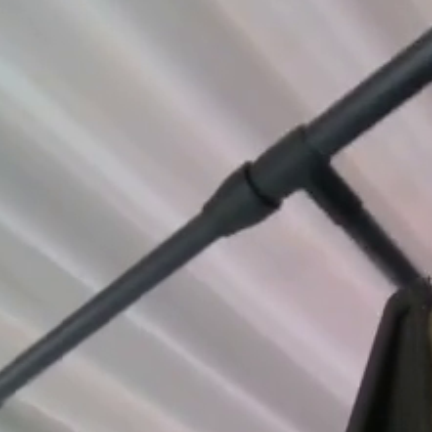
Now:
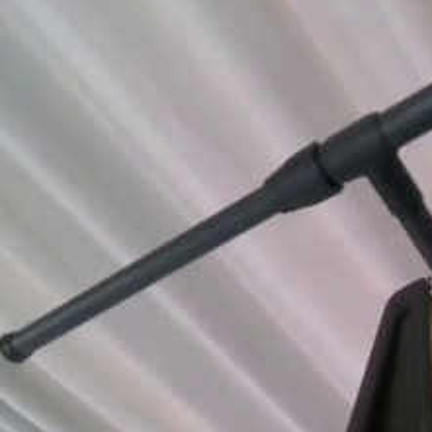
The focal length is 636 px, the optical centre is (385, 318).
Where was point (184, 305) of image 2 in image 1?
[166, 327]
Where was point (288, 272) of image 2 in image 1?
[263, 281]
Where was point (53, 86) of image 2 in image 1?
[0, 125]
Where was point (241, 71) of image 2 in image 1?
[186, 87]
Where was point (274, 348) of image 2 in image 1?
[260, 358]
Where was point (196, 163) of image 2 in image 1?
[154, 184]
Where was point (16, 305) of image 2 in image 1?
out of view
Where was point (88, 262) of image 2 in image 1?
[62, 296]
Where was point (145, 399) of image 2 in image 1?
[139, 423]
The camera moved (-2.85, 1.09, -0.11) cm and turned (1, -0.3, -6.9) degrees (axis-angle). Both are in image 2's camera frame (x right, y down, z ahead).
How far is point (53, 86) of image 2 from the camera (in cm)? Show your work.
In image 1: (0, 125)
Lens distortion: small
Corrected for the turn = (0, 125) rotated by (-1, 0.3, 6.9) degrees = (32, 93)
Parallax in x = 32 - 53 = -21 px
Pixels from centre = 32 - 385 = -353 px
Depth = (focal length × move right - pixels from centre × move ahead) / parallax = (636 × (-2.85) - (-353) × (-0.11)) / (-21) = (-1812.6 - 38.83) / (-21) = -1851.43 / (-21) = 88.2 cm
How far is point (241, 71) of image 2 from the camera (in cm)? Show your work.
In image 1: (186, 87)
Lens distortion: small
Corrected for the turn = (186, 87) rotated by (-1, 0.3, 6.9) degrees = (219, 78)
Parallax in x = 219 - 241 = -22 px
Pixels from centre = 219 - 385 = -166 px
Depth = (focal length × move right - pixels from centre × move ahead) / parallax = (636 × (-2.85) - (-166) × (-0.11)) / (-22) = (-1812.6 - 18.26) / (-22) = -1830.86 / (-22) = 83.2 cm
